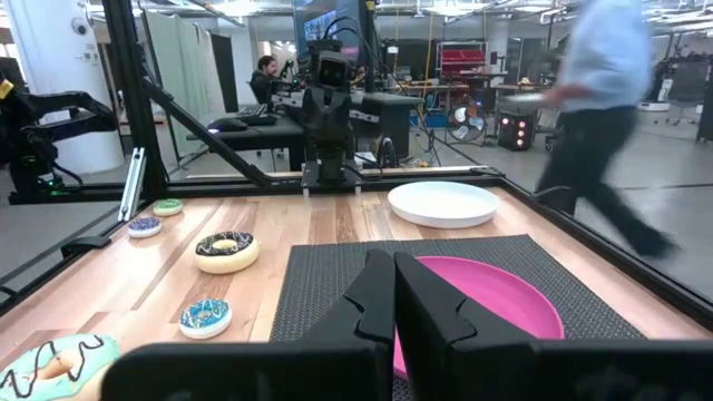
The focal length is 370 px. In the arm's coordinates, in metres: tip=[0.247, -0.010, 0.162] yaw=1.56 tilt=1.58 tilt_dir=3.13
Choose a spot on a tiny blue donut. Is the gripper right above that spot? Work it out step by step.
Tiny blue donut: pixel (206, 316)
Spot straight below the gripper: below the image
Error right in the image ≈ -0.153 m
Error up in the image ≈ 0.198 m
Image right, in the arm's axes = (cos(yaw), sin(yaw)) = (cos(1.56), sin(1.56)) = (0.011, 1.000)
Image up, in the arm's axes = (-sin(yaw), cos(yaw)) = (-1.000, 0.011)
Move = error right * image right + error up * image up = -0.153 * (0.011, 1.000) + 0.198 * (-1.000, 0.011) = (-0.200, -0.151) m
Goal = tip + move = (0.247, -0.010) + (-0.200, -0.151) = (0.047, -0.161) m
Distance to move = sqrt((-0.200)^2 + (-0.151)^2) = 0.251 m
Lined up (within 0.02 m)? 0.251 >= 0.02, so no
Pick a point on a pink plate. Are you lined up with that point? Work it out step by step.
Pink plate: pixel (501, 291)
Spot straight below the gripper: below the image
Error right in the image ≈ 0.150 m
Error up in the image ≈ 0.238 m
Image right, in the arm's axes = (cos(yaw), sin(yaw)) = (cos(1.56), sin(1.56)) = (0.011, 1.000)
Image up, in the arm's axes = (-sin(yaw), cos(yaw)) = (-1.000, 0.011)
Move = error right * image right + error up * image up = 0.150 * (0.011, 1.000) + 0.238 * (-1.000, 0.011) = (-0.236, 0.153) m
Goal = tip + move = (0.247, -0.010) + (-0.236, 0.153) = (0.011, 0.143) m
Distance to move = sqrt((-0.236)^2 + 0.153^2) = 0.281 m
Lined up (within 0.02 m)? 0.281 >= 0.02, so no
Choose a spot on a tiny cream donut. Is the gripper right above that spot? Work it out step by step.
Tiny cream donut: pixel (228, 250)
Spot straight below the gripper: below the image
Error right in the image ≈ -0.169 m
Error up in the image ≈ 0.318 m
Image right, in the arm's axes = (cos(yaw), sin(yaw)) = (cos(1.56), sin(1.56)) = (0.011, 1.000)
Image up, in the arm's axes = (-sin(yaw), cos(yaw)) = (-1.000, 0.011)
Move = error right * image right + error up * image up = -0.169 * (0.011, 1.000) + 0.318 * (-1.000, 0.011) = (-0.320, -0.166) m
Goal = tip + move = (0.247, -0.010) + (-0.320, -0.166) = (-0.073, -0.176) m
Distance to move = sqrt((-0.320)^2 + (-0.166)^2) = 0.360 m
Lined up (within 0.02 m)? 0.360 >= 0.02, so no
